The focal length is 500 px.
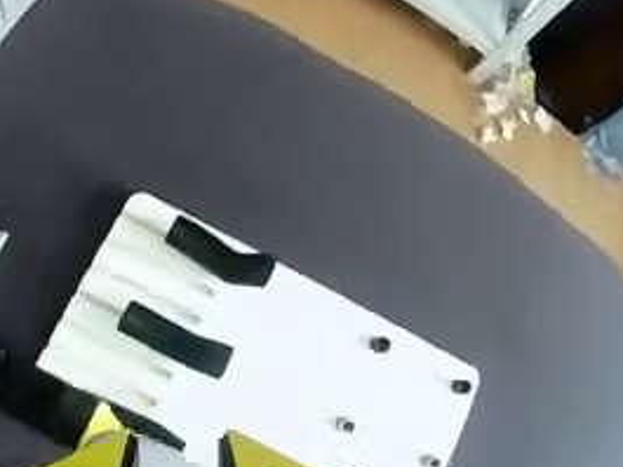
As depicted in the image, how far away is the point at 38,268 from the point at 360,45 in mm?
1279

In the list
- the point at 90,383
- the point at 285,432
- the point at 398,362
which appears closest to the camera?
the point at 90,383

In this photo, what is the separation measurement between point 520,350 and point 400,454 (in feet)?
0.474

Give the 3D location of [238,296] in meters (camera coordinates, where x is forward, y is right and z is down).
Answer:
(0.322, -0.047, 0.042)

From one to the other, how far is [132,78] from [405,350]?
285 mm

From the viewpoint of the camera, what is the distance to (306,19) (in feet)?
4.427

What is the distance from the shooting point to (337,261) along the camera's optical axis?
14.07 inches

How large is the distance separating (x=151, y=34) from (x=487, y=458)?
17.22 inches

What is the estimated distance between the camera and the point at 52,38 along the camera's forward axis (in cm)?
33.4

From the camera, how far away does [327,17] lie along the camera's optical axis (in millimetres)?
1377

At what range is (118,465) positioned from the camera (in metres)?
0.084

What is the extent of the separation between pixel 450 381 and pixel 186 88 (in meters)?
0.298

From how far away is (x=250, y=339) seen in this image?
1.039ft

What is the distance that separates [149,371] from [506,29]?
154.6 centimetres

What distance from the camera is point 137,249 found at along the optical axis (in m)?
0.307

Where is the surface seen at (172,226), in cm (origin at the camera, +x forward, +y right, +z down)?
(29.4, -8.4, -0.5)

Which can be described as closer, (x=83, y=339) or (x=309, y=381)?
(x=83, y=339)

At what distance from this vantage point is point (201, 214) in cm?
33.4

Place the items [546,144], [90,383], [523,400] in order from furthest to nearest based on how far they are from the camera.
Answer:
[546,144] → [523,400] → [90,383]

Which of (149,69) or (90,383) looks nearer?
(90,383)

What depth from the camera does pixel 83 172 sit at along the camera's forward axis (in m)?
0.315

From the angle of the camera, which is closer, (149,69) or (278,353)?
(278,353)

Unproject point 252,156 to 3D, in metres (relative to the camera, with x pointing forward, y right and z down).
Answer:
(0.358, -0.042, -0.057)
